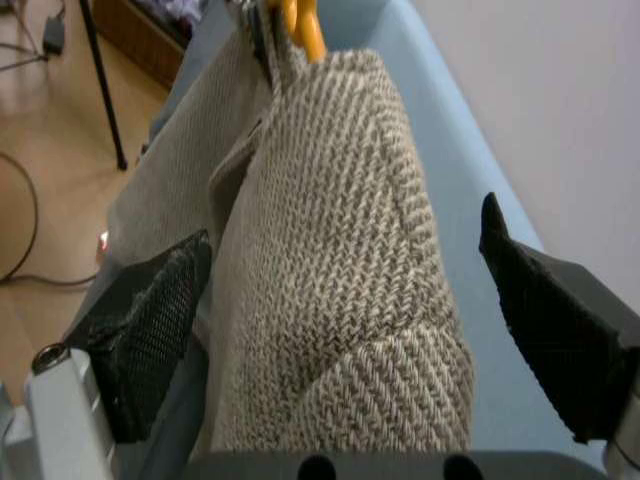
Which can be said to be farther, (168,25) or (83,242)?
(168,25)

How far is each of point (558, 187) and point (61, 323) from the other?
1.17 meters

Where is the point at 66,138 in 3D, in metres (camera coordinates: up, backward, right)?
(0.253, -1.038, -0.814)

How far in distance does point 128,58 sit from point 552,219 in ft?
5.17

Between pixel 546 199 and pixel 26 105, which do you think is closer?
pixel 546 199

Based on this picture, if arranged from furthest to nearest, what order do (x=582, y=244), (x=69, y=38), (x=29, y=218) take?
(x=69, y=38) → (x=29, y=218) → (x=582, y=244)

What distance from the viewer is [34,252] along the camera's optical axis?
2.778 feet

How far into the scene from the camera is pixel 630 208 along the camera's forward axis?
55.4 centimetres

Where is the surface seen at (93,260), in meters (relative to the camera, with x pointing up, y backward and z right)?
(-0.039, -0.921, -0.643)

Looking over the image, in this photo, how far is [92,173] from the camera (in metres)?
1.04

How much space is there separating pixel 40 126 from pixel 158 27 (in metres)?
0.53

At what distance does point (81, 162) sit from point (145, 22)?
0.54 m

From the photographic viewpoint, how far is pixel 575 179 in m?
0.62

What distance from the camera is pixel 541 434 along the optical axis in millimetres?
485

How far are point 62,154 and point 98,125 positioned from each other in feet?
0.53

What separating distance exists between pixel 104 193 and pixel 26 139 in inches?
9.29

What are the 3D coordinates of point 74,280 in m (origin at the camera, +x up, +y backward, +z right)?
(-0.078, -0.870, -0.661)

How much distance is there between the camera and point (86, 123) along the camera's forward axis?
1103 millimetres

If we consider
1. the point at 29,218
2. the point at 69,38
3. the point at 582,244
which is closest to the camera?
the point at 582,244

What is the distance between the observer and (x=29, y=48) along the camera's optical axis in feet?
3.62

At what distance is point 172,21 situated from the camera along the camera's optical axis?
1322 mm

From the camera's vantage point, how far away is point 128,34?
132.1 cm
